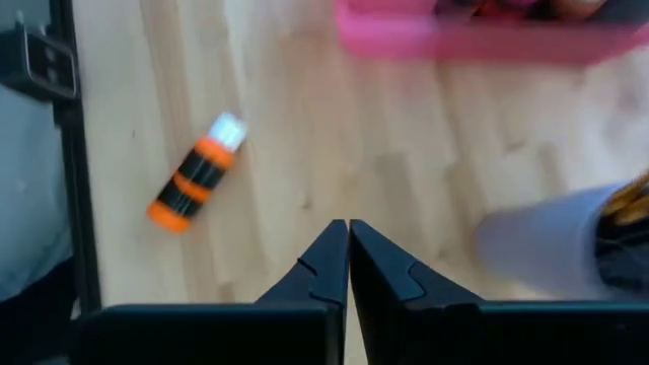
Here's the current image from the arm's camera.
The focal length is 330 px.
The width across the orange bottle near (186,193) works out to 3 centimetres.
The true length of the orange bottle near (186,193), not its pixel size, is 10 centimetres.
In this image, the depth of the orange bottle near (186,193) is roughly 25 centimetres.
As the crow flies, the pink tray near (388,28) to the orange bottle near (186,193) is 20 centimetres.
